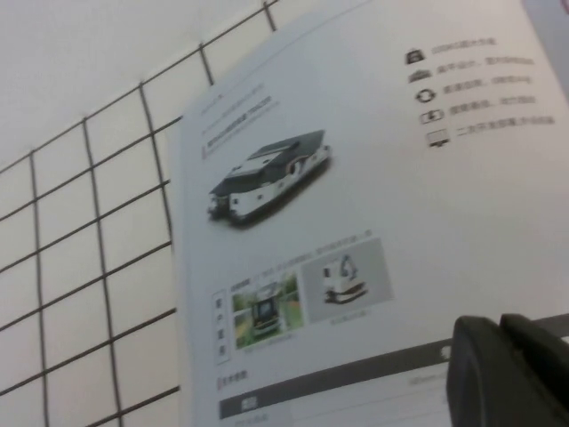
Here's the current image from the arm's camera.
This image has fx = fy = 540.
Need to know if the point at (444, 378) is further from the camera than the point at (77, 117). Return a boolean.
False
From this vantage point, how far off is the point at (64, 183)? [centimetres]
39.4 cm
What is the distance between the camera and the point at (41, 274)? [centimetres]
37.1 cm
Find the distance between the point at (200, 350) and the camera. [centimetres]
29.1 cm
